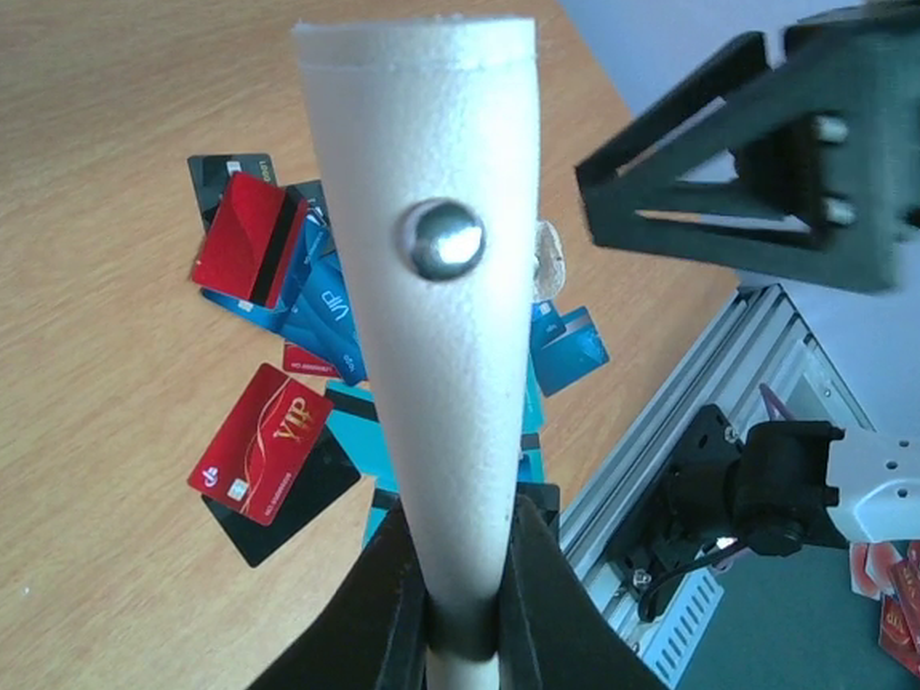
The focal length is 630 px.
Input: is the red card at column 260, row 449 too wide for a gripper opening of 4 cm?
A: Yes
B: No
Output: A
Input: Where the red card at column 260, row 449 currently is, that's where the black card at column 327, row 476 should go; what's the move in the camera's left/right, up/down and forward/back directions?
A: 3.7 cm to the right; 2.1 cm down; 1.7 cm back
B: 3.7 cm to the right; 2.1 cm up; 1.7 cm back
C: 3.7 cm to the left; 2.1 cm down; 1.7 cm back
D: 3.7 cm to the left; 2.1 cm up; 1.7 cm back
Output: D
